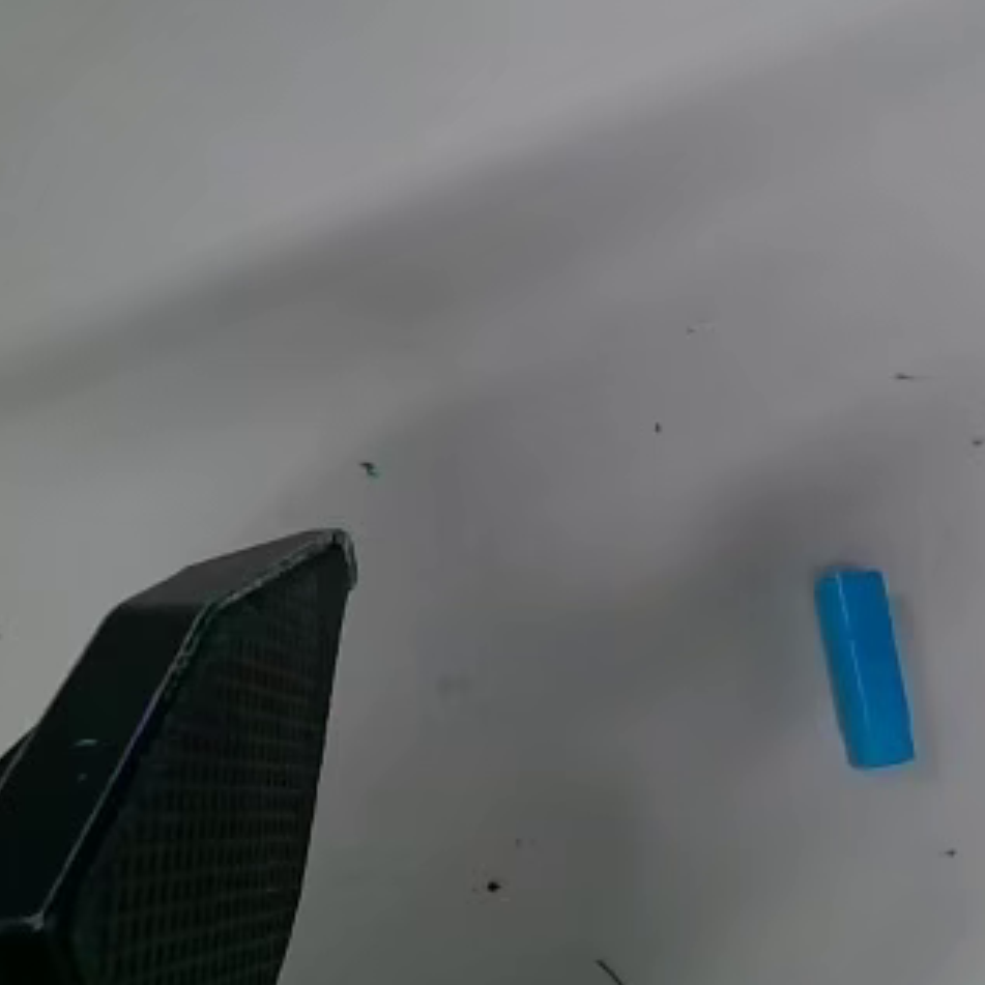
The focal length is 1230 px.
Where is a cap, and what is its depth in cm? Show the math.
Location: (865, 666)
Opposite edges: (846, 567), (886, 765)
Size in pixels = √((886 − 846)² + (765 − 567)²) = 202 px
Physical size ≈ 3.2 cm
Distance = focal length × physical size / size in pixels = 1230 × 3.2 / 202 = 19.5 cm
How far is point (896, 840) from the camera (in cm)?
18.6
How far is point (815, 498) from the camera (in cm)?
21.6
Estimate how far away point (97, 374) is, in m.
0.19
